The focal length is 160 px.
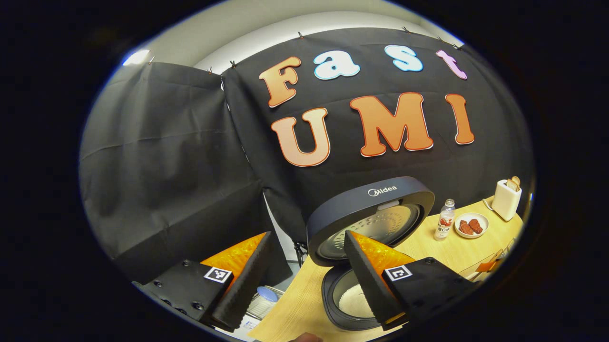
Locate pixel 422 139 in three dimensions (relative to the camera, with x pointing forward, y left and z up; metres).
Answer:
(0.519, -0.534, 0.170)

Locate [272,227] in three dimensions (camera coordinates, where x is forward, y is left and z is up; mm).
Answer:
(1000, 219, -446)

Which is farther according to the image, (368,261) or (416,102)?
(416,102)

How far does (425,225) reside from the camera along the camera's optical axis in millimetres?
518

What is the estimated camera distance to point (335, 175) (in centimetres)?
77.8

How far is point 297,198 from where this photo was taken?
100.0 cm

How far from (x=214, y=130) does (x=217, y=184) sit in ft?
1.190

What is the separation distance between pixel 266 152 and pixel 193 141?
0.461m

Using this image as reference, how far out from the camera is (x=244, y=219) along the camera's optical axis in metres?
0.774

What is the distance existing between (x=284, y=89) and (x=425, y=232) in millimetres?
1099

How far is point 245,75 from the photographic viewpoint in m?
0.809

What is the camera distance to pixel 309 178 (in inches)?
33.69

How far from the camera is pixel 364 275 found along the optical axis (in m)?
0.077

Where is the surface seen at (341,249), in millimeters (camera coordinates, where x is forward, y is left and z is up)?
(271, -79, -181)

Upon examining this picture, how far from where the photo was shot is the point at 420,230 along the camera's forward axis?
50.0 centimetres

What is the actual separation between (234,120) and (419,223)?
109.9cm

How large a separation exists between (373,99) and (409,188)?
592 millimetres

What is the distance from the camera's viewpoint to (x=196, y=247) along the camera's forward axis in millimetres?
440

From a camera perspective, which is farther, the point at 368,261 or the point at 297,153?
the point at 297,153

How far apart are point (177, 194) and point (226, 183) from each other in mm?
300

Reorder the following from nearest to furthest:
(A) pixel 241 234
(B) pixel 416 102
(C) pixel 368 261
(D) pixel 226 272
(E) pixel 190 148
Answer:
(D) pixel 226 272
(C) pixel 368 261
(B) pixel 416 102
(E) pixel 190 148
(A) pixel 241 234

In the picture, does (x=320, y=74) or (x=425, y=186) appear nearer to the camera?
(x=425, y=186)

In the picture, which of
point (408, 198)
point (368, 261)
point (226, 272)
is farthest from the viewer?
point (408, 198)
